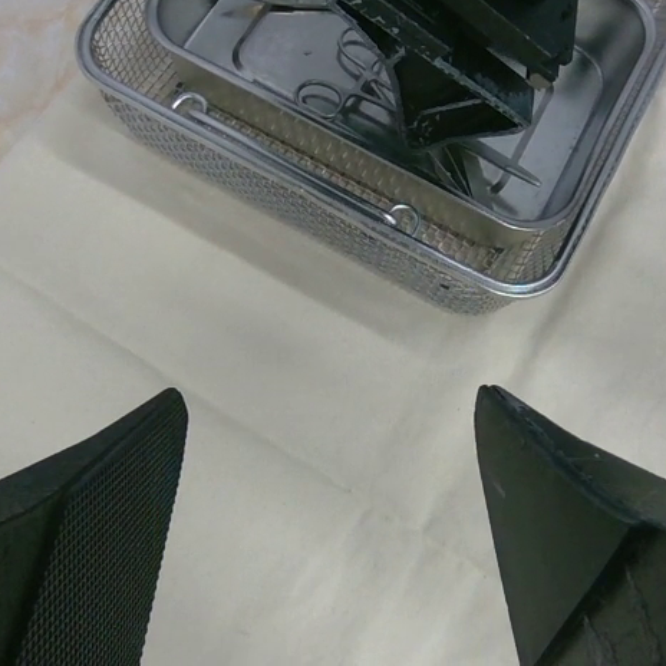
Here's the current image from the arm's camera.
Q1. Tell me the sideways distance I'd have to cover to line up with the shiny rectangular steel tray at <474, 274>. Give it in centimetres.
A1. 6.1cm right.

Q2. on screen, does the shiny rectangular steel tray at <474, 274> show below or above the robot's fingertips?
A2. The shiny rectangular steel tray at <474, 274> appears above the robot's fingertips in the picture.

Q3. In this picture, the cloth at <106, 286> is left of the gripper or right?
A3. Left, that's it.

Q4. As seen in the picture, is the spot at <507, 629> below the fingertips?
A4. Yes.

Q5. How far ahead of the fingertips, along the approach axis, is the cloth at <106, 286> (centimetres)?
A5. Approx. 14.4cm.

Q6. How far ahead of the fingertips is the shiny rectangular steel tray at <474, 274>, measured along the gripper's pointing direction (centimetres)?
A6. About 10.5cm along the axis.

